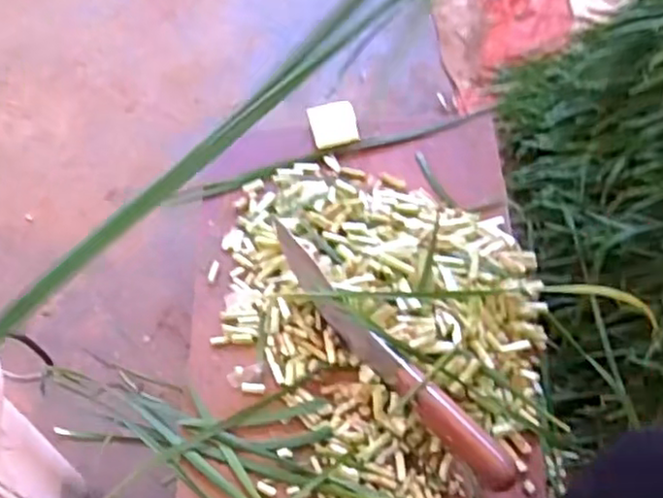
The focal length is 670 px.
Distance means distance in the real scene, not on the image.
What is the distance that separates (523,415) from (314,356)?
0.193 meters

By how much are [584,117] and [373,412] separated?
1.985ft

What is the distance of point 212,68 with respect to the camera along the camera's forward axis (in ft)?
4.632

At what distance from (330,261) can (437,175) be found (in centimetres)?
17.6

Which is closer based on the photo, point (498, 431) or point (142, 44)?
point (498, 431)

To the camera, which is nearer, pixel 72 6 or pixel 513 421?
pixel 513 421

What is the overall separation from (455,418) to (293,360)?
6.49 inches

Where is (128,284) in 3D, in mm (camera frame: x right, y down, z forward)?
(-340, 63, 1091)

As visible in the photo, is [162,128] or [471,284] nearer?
[471,284]

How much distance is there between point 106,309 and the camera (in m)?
1.080

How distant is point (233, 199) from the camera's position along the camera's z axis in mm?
746

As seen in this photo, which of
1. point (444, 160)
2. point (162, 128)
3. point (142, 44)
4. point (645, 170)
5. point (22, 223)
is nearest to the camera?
point (444, 160)

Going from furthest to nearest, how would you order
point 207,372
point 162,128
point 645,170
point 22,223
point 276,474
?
point 162,128 → point 22,223 → point 645,170 → point 207,372 → point 276,474

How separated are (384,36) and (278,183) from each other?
76.0 centimetres

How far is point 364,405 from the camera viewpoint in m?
0.594

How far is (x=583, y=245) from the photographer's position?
91.1cm

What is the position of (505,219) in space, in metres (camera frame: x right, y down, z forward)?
(0.177, -0.026, 0.710)

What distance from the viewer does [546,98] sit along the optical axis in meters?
1.087

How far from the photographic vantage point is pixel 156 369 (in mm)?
985

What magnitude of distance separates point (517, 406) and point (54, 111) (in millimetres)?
1131

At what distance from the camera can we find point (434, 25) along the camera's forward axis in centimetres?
141.3

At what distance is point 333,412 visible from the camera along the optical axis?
1.950 ft

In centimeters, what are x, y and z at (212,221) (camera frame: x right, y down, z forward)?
(-13.4, -2.7, 74.0)
